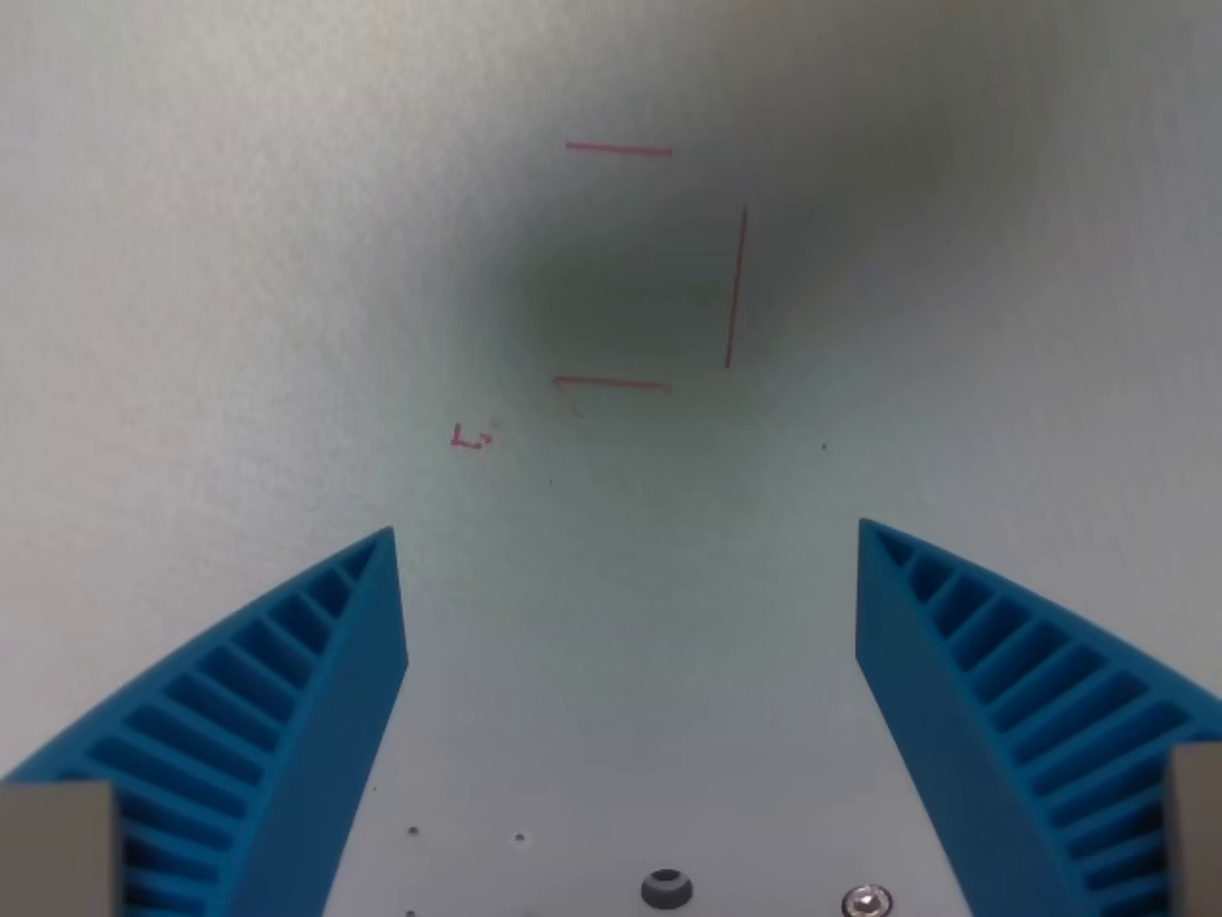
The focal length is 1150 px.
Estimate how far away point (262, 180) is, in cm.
29.6
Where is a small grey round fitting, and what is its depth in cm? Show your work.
Location: (665, 887)
Edges: (640, 890), (692, 890)
Size in pixels = 692 − 640 = 52 px
True size ≈ 1.5 cm
Distance from the camera = focal length × true size / size in pixels = 1150 × 1.5 / 52 = 33.2 cm
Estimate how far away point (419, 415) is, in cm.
31.5
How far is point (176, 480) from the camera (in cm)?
32.2
